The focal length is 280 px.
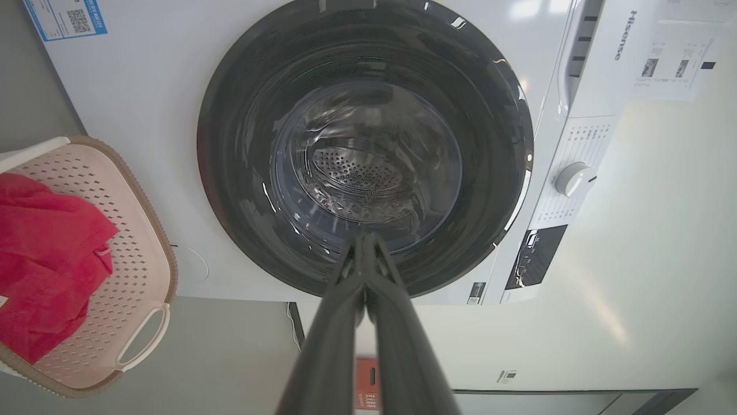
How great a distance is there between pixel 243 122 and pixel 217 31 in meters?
0.114

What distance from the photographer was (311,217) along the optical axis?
496 mm

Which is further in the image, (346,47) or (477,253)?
(477,253)

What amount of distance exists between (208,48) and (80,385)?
461 mm

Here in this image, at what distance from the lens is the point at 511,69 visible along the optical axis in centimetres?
32.9

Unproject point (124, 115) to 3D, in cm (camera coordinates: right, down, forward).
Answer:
(-36.5, -12.6, 40.9)

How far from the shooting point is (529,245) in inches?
19.71

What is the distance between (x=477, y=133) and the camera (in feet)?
1.216

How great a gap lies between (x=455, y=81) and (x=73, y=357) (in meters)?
0.634

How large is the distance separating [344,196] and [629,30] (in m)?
0.449

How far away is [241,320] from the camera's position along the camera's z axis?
0.970 m

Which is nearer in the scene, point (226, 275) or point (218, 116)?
point (218, 116)

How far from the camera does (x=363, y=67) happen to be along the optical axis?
0.353 metres

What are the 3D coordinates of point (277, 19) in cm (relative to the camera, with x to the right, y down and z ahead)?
(-10.1, -20.5, 31.5)

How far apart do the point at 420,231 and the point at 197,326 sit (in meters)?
0.670

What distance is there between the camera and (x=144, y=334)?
1.370 feet

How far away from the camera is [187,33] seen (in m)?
0.349

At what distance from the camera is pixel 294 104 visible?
39.2 centimetres

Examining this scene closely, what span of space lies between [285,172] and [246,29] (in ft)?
0.659

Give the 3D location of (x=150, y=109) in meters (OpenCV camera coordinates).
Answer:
(-0.317, -0.132, 0.402)

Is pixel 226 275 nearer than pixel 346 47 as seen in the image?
No
